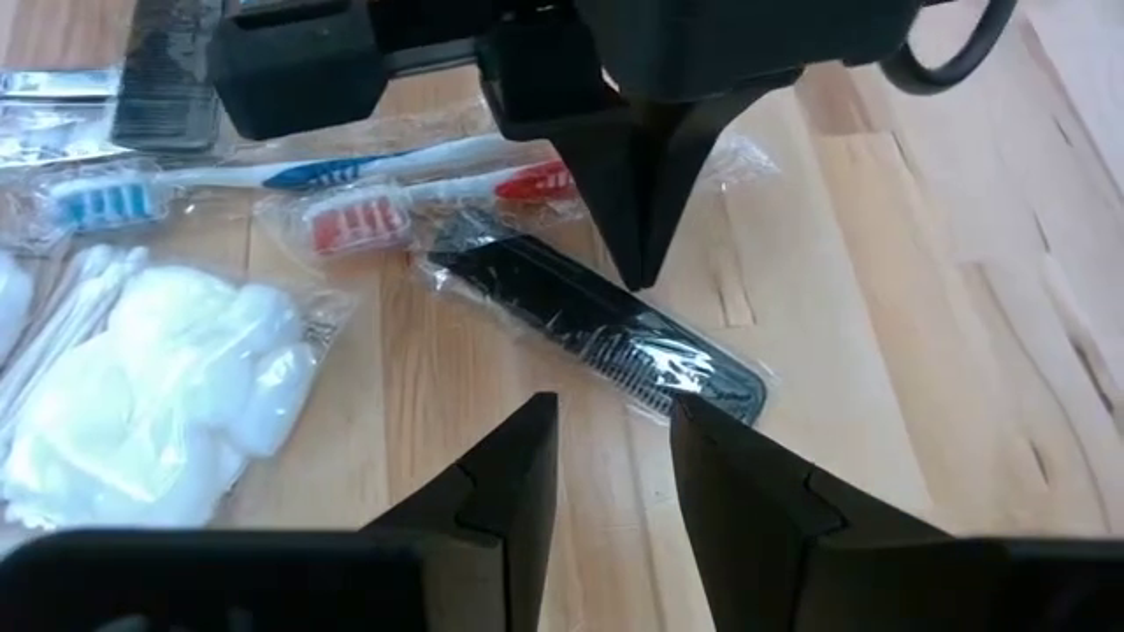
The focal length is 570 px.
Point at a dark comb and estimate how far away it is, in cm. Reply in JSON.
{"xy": [641, 350], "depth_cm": 19.7}
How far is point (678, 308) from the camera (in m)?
0.205
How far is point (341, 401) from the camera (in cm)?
18.3
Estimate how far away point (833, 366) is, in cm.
20.3
